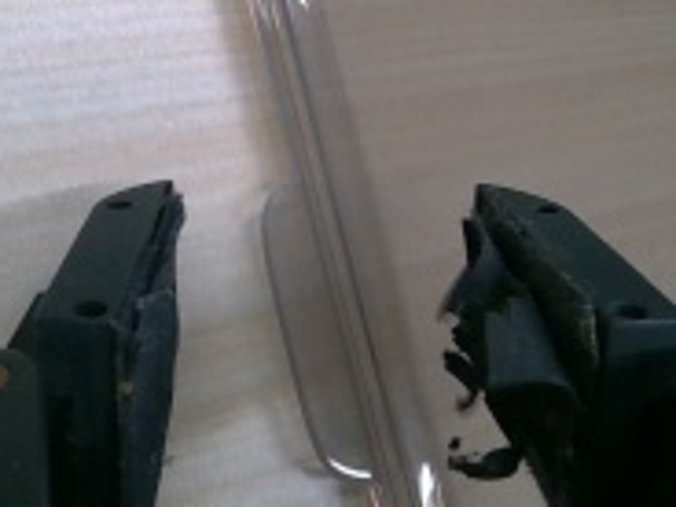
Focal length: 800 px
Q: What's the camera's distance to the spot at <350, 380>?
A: Roughly 4.8 inches
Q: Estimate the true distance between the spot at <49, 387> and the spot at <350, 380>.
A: Roughly 2.3 inches
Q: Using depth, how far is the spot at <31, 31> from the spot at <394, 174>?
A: Roughly 2.4 inches
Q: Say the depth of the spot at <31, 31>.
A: Roughly 4.3 inches
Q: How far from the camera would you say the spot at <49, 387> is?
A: Roughly 2.7 inches
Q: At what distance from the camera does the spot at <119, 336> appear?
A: Roughly 2.7 inches
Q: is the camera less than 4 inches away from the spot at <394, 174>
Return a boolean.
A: False
